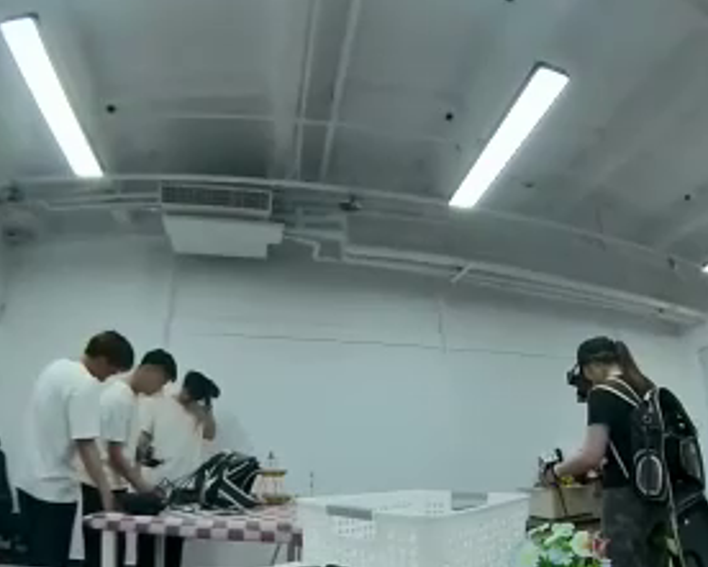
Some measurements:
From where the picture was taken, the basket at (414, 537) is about 35.8 cm away.
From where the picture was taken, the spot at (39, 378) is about 151.8 cm away.
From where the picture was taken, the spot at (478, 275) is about 362.3 cm away.
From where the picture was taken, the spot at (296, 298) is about 352.6 cm away.
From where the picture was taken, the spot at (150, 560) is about 193.9 cm away.
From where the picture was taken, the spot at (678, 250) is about 440.8 cm away.
